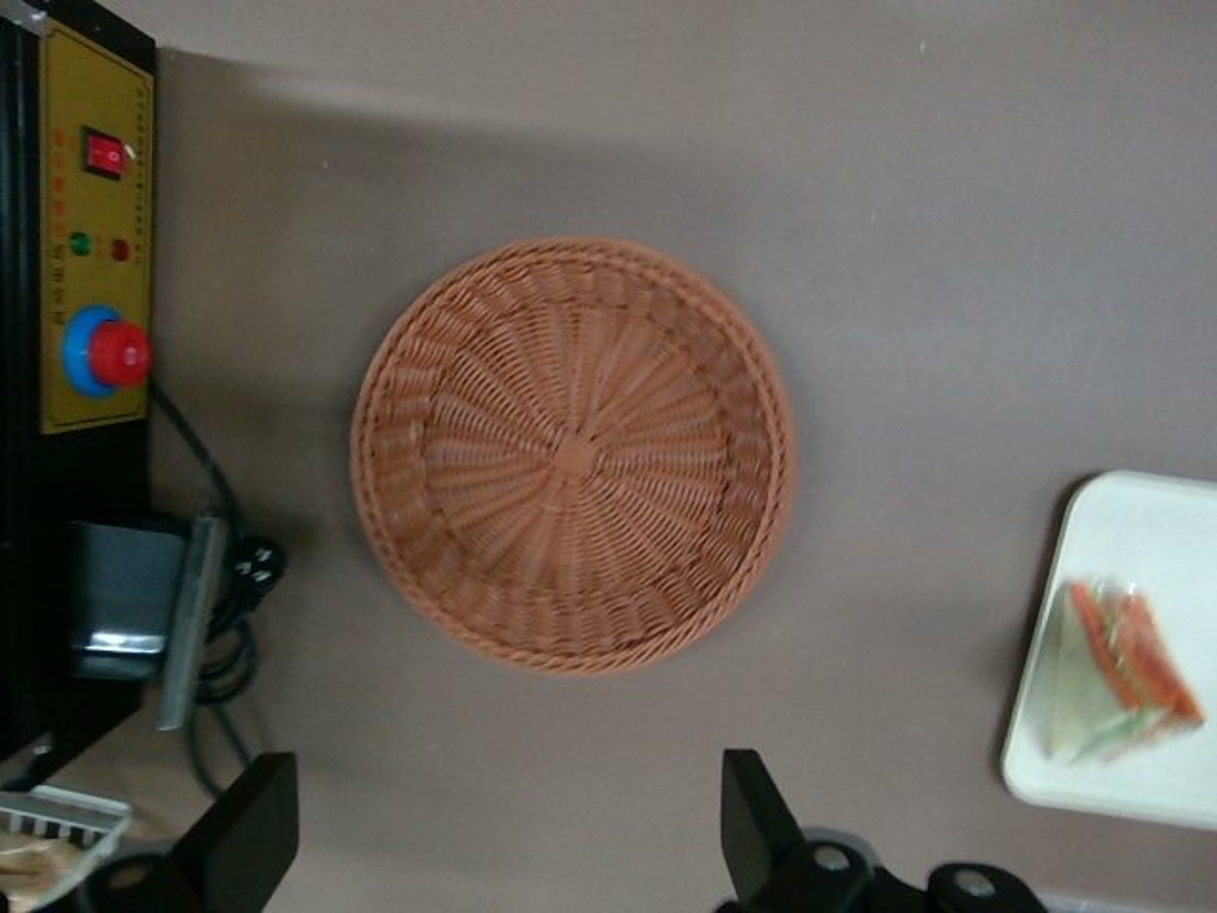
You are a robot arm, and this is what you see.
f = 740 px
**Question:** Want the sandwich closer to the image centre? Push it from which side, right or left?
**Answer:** Right.

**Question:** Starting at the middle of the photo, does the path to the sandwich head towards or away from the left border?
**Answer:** Away from.

